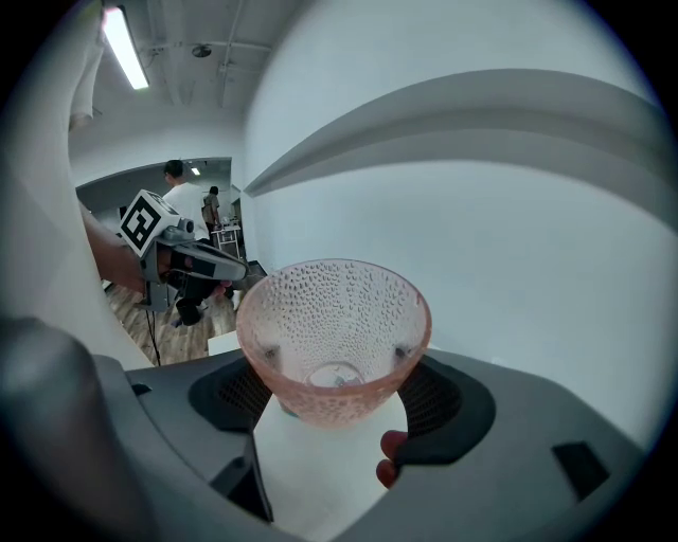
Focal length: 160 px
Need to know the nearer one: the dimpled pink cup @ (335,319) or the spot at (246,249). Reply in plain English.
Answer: The dimpled pink cup @ (335,319) is closest.
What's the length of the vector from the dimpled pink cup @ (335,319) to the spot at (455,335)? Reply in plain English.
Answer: approx 53 cm
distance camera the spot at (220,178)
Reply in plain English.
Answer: It's roughly 382 cm from the lens.
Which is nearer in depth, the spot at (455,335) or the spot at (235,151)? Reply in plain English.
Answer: Going with the spot at (455,335).
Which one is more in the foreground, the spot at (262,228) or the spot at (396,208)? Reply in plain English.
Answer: Pretty sure it's the spot at (396,208).
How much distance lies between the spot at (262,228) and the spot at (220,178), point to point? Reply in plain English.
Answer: Somewhere around 346 cm.
